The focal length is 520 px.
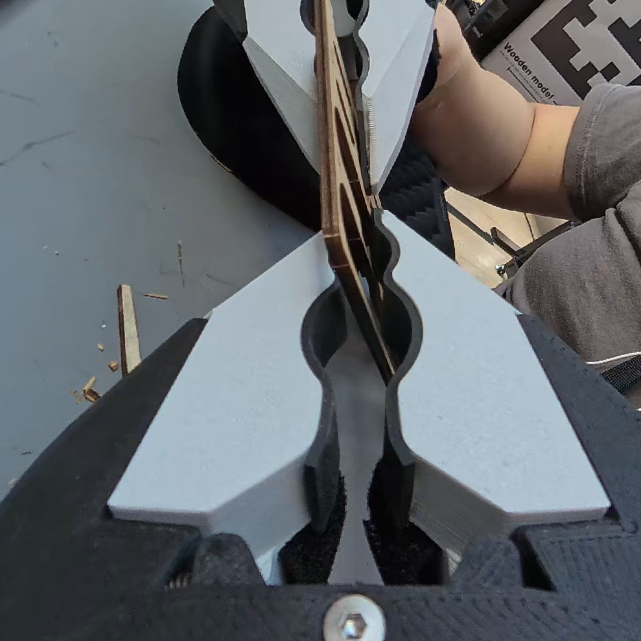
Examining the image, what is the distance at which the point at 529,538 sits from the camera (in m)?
0.063

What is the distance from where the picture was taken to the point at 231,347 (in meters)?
0.092

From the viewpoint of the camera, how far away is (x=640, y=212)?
1.047 ft

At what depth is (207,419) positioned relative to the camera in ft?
0.264

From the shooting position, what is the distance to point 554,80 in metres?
0.652

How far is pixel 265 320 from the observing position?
0.097m

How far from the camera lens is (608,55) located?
610mm

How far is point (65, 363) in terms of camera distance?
0.145 meters

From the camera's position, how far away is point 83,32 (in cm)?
19.6

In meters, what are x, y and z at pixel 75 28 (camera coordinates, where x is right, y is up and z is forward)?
(-0.091, 0.112, 0.195)

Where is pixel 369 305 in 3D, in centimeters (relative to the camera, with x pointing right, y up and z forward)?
(1.1, 0.4, 11.3)
